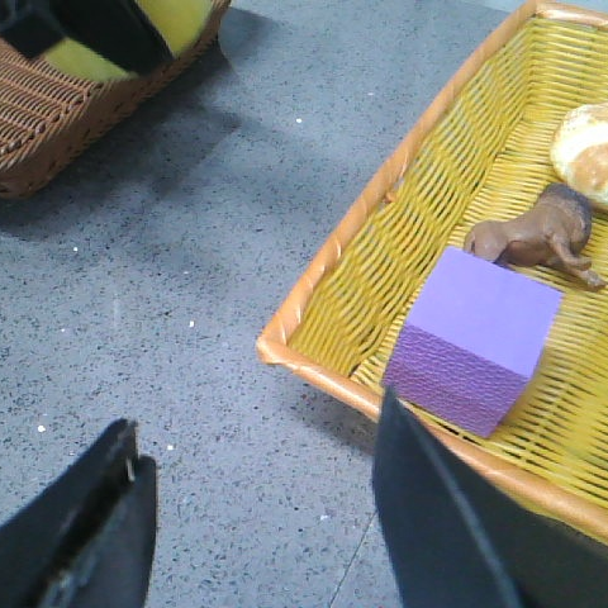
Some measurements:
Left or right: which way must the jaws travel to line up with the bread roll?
right
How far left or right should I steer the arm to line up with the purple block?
right 0.101 metres
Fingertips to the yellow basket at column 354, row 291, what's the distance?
0.237 metres
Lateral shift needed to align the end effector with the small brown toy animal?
right 0.171 metres
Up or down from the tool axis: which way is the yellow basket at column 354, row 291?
down
